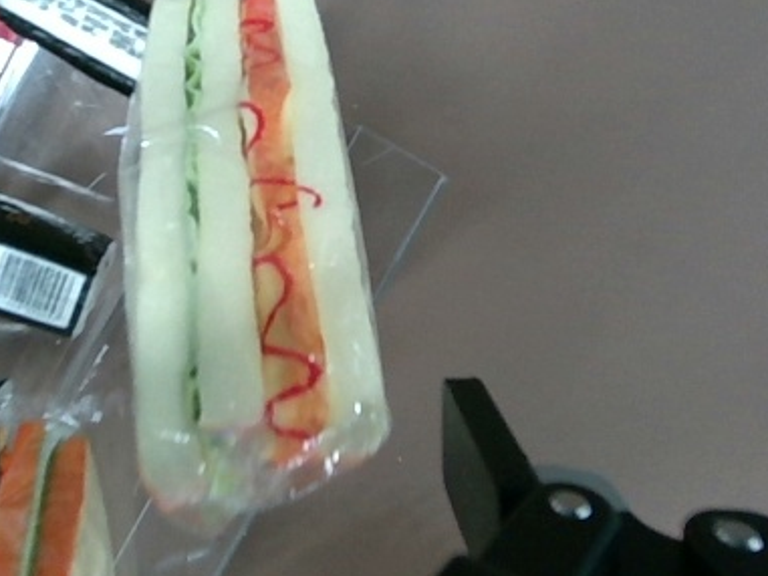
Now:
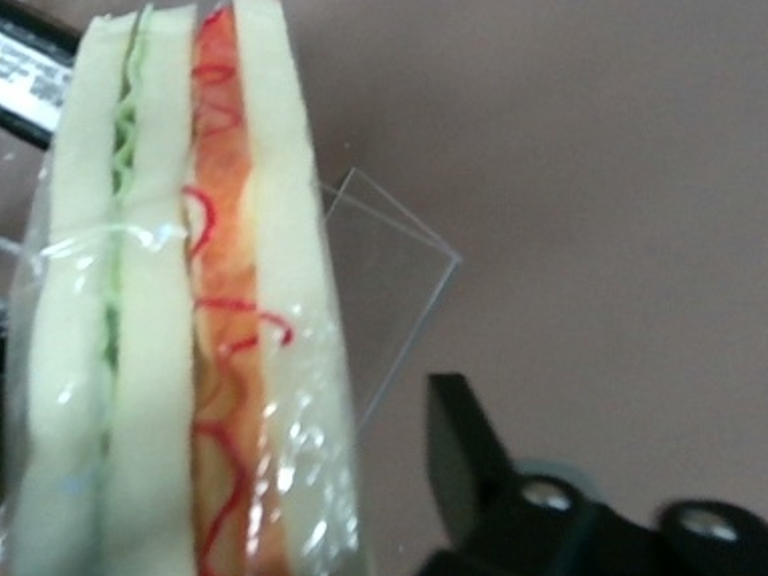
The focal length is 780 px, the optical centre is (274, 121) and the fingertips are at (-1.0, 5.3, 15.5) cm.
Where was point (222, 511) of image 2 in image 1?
[276, 306]
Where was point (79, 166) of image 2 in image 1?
[160, 88]
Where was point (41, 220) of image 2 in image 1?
[135, 125]
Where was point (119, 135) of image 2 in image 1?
[189, 68]
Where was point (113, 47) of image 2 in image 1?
[179, 5]
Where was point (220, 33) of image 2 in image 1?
out of view
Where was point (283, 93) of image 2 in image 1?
[311, 38]
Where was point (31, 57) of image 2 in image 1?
[110, 15]
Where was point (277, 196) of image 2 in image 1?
[309, 109]
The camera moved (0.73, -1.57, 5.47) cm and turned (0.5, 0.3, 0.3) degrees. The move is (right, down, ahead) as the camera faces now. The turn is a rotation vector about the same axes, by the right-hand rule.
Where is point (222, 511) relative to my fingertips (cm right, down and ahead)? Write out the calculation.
Match in image 1: (276, 306)
Lens distortion: small
Corrected for the turn = (276, 306) rotated by (-0.5, -0.3, -0.3) degrees = (273, 313)
Parallax in y = 313 − 511 = -198 px
Pixels from centre = 313 − 121 = 192 px
Depth = (focal length × move down − pixels from centre × move ahead) / parallax = (780 × (-1.57) − 192 × 5.47) / (-198) = (-1224.6 − 1050.24) / (-198) = -2274.84 / (-198) = 11.5 cm
Right of the camera = (x − centre x) × depth / focal length = (222 − 274) × 11.5 / 780 = -0.8 cm
Down from the camera = (y − centre y) × depth / focal length = (511 − 121) × 11.5 / 780 = 5.8 cm
From the fingertips = (right, down, depth) − fingertips = (-0.8, 5.8, 11.5) − (-1.0, 5.3, 15.5) = (0.2, 0.5, -4.0) cm
Between the fingers? maybe
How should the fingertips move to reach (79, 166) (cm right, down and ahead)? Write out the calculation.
Match in image 1: (160, 88)
Lens distortion: small
Corrected for the turn = (160, 88) rotated by (-0.5, -0.3, -0.3) degrees = (156, 95)
Parallax in x = 156 − 79 = 77 px
Pixels from centre = 156 − 274 = -118 px
Depth = (focal length × move right − pixels from centre × move ahead) / parallax = (780 × 0.73 − (-118) × 5.47) / 77 = (569.4 − (-645.46)) / 77 = 1214.86 / 77 = 15.8 cm
Right of the camera = (x − centre x) × depth / focal length = (79 − 274) × 15.8 / 780 = -4.0 cm
Down from the camera = (y − centre y) × depth / focal length = (166 − 121) × 15.8 / 780 = 0.9 cm
From the fingertips = (right, down, depth) − fingertips = (-4.0, 0.9, 15.8) − (-1.0, 5.3, 15.5) = (-3.0, -4.4, 0.3) cm
Between the fingers? no
